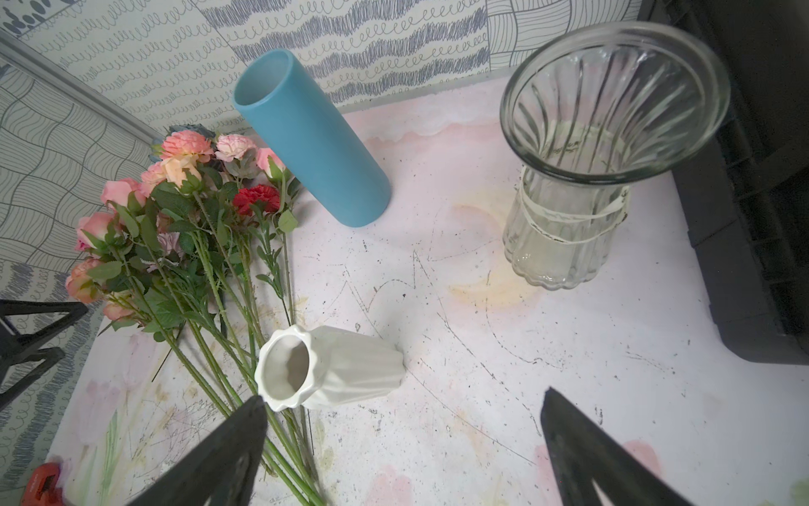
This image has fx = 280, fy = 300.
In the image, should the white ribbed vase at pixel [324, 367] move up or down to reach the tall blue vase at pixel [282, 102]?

up

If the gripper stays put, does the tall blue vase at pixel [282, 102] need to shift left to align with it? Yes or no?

no

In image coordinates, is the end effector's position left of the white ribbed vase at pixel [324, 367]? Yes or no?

no

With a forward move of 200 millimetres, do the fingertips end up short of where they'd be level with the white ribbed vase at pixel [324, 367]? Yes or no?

no

